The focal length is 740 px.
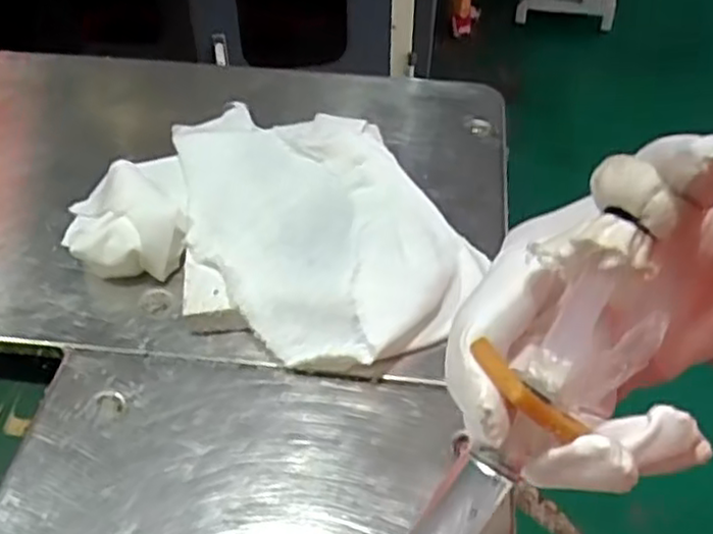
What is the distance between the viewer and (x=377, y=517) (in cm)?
33.1

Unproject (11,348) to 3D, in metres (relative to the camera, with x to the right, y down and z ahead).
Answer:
(-0.189, 0.044, 0.405)

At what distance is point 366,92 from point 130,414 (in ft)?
1.04

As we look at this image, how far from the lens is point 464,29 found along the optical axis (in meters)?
2.12

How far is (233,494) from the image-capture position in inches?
13.33

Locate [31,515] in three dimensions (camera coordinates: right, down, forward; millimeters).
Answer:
(-145, 111, 330)

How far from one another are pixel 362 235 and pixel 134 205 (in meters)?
0.14

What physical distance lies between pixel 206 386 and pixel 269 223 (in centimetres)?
10.8

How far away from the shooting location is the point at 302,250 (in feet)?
1.39

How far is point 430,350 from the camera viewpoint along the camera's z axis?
39.5 cm

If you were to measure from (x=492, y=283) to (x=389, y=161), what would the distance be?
244 millimetres

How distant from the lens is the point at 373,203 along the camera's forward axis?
446mm

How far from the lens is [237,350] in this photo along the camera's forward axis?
15.56 inches

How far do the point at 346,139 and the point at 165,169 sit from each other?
123mm

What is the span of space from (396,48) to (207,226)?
1441 mm

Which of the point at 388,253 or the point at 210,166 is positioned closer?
the point at 388,253

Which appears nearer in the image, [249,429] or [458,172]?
[249,429]

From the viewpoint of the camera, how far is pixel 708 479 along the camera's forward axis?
56.1 centimetres

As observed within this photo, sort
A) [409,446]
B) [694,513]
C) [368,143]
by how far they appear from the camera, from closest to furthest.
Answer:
[409,446] → [368,143] → [694,513]

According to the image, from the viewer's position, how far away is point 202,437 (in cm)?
35.8

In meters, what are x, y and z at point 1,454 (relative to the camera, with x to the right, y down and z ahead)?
(-0.189, 0.100, 0.394)

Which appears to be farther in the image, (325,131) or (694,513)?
(694,513)

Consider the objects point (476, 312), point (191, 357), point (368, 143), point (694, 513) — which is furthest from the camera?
point (694, 513)
